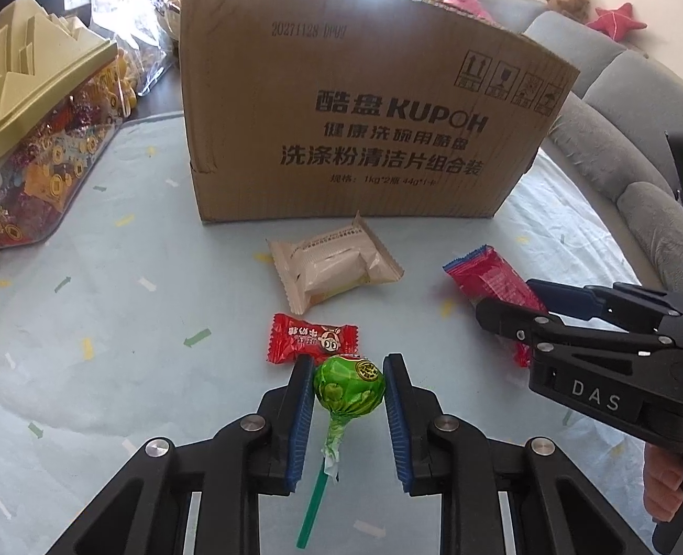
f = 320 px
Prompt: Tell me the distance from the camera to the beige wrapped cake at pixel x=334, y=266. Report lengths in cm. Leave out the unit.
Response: 16.3

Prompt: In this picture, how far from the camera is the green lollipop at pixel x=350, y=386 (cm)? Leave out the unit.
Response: 10.2

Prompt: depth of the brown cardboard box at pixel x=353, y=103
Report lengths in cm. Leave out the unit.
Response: 14.6

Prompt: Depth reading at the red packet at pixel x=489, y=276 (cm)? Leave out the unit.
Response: 17.4

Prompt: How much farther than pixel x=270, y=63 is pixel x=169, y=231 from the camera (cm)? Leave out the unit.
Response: 7.0

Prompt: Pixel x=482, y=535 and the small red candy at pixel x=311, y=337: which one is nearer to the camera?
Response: pixel x=482, y=535

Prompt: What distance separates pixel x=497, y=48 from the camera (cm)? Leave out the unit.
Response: 12.2

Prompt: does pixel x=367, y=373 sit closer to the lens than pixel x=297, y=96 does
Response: Yes

